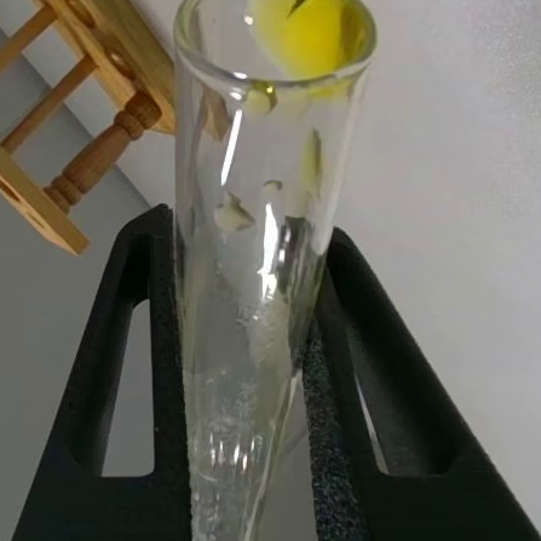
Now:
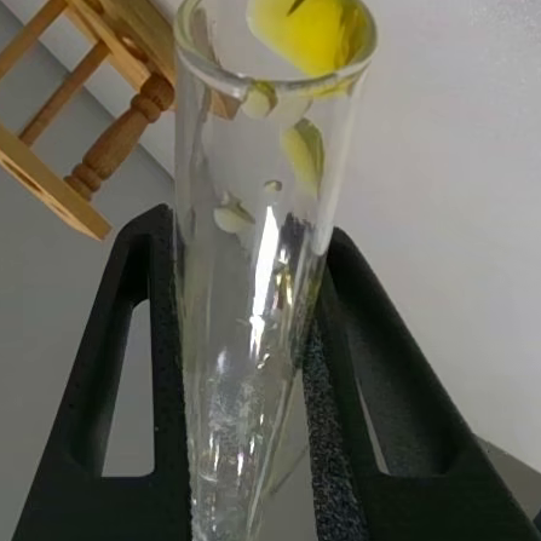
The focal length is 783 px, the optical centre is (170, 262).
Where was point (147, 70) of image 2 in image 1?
[132, 88]
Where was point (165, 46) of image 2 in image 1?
[153, 64]
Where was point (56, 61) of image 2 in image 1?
[38, 76]
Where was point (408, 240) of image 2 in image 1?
[382, 272]
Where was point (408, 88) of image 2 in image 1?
[396, 119]
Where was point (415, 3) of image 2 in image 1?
[412, 34]
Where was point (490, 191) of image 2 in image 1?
[470, 226]
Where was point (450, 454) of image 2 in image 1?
on the gripper
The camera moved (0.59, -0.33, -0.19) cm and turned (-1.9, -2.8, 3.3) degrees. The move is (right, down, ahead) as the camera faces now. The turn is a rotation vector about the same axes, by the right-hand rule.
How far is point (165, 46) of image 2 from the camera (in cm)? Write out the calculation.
Match in image 1: (153, 64)
Lens distortion: small
Without the rotation = (153, 64) rotated by (1.9, 2.8, -3.3) degrees = (179, 36)
Shift in x = 179 - 165 = 14 px
Pixels from centre = 179 - 170 = 9 px
Depth = (focal length · move right - pixels from centre · move ahead) / shift = (783 · 0.59 - 9 · (-0.19)) / 14 = (461.97 - (-1.71)) / 14 = 463.68 / 14 = 33.1 cm
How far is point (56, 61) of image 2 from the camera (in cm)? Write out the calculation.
Match in image 1: (38, 76)
Lens distortion: small
Without the rotation = (38, 76) rotated by (1.9, 2.8, -3.3) degrees = (65, 57)
Shift in x = 65 - 56 = 9 px, too small to triangulate
Estimated depth ≈ 53.6 cm
